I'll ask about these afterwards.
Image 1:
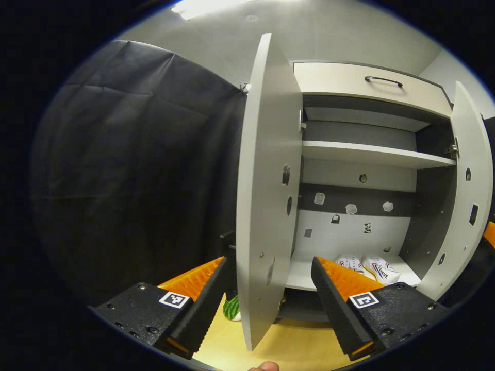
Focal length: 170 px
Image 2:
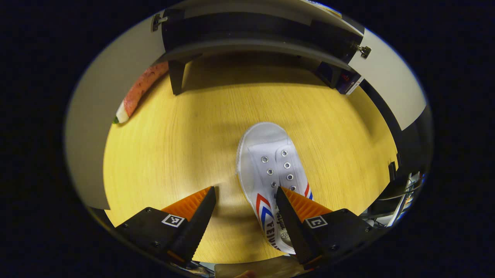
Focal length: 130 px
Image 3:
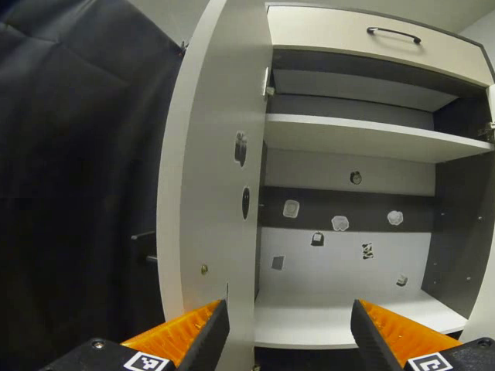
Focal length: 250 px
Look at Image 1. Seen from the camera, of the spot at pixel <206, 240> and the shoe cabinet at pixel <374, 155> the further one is the spot at pixel <206, 240>.
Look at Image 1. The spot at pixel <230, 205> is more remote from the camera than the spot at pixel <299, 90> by 73.1 centimetres.
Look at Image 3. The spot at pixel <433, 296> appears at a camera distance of 45.7 centimetres.
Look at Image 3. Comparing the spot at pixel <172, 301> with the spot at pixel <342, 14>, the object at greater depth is the spot at pixel <342, 14>.
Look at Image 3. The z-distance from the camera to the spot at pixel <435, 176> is 52.3 centimetres.
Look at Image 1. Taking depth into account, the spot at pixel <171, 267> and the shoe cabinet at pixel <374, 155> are 96.0 centimetres apart.
